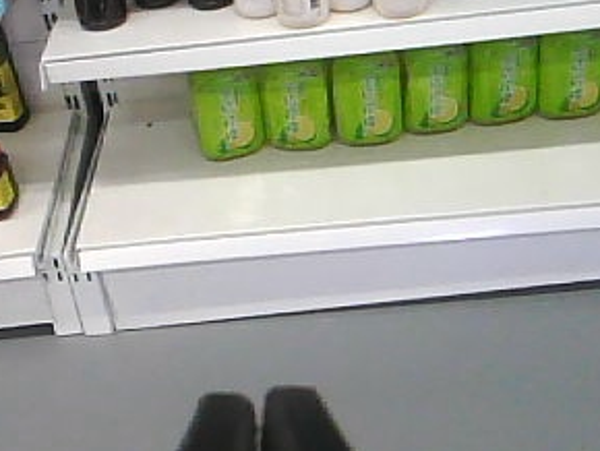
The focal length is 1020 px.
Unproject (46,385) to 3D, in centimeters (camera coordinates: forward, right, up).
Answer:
(136.4, -34.1, -21.7)

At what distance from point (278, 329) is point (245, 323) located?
5.0 cm

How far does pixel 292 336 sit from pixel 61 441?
1.135 feet

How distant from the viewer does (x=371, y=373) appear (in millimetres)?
1358

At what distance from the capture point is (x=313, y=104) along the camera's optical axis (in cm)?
148.3

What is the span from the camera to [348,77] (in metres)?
1.451

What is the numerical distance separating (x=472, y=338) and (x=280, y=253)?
28.4 cm

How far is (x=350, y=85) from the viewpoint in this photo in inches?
57.40

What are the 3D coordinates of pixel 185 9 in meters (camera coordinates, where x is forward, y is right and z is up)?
(1.354, -0.154, 0.289)

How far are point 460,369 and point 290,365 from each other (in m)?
0.225

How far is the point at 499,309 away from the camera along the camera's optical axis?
1437 millimetres

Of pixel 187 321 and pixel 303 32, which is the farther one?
pixel 187 321

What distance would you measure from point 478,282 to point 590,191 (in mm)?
199

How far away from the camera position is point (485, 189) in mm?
1405

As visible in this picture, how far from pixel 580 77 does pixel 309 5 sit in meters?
0.459

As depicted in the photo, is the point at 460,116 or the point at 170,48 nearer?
the point at 170,48

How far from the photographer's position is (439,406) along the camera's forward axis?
4.260 feet

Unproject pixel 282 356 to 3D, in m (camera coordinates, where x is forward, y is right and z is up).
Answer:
(1.403, -0.025, -0.182)

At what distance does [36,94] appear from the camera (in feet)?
5.517

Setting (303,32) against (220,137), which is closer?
(303,32)

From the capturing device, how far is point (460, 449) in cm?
124.3
